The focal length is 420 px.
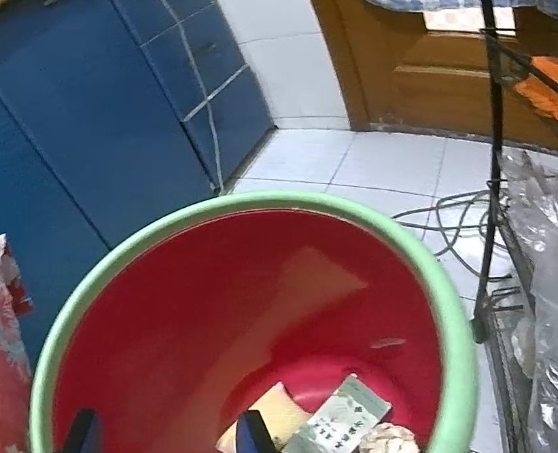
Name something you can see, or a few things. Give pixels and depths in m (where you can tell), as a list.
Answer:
- green-white carton [344, 417]: 0.363 m
- metal rack [487, 91]

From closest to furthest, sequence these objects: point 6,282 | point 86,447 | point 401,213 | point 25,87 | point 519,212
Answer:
point 86,447
point 6,282
point 519,212
point 25,87
point 401,213

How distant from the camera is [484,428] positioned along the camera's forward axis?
59.3cm

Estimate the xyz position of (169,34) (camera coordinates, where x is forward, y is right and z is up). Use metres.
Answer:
(1.022, -0.257, 0.531)

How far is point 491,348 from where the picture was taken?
0.63 metres

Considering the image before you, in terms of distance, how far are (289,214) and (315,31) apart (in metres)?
1.09

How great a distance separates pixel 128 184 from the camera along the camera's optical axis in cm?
95.6

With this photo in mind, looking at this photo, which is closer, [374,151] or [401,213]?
[401,213]

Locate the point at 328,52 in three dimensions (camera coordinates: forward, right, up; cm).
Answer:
(118.8, 17.3, 52.6)

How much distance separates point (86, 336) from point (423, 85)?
1.17m

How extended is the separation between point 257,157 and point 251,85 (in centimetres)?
24.4

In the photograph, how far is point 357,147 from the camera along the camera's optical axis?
4.231 ft

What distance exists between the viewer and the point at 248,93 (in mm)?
1331

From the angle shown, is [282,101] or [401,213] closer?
[401,213]

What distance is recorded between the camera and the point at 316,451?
13.64 inches

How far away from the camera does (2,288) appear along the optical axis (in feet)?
1.10

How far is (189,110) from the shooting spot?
1116 millimetres

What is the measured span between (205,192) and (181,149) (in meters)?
0.16
